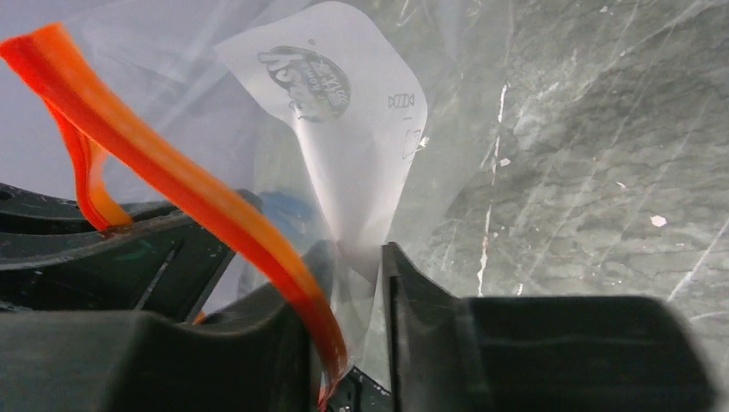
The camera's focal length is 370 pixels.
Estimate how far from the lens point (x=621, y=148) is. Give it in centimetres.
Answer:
24.0 cm
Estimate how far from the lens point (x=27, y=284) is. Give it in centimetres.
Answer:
14.7 cm
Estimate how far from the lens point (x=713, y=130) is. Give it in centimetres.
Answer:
20.6 cm
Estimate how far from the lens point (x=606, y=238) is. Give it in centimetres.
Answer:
24.5 cm
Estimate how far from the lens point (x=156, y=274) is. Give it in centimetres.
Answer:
16.5 cm
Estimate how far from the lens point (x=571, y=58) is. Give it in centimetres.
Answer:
26.5 cm
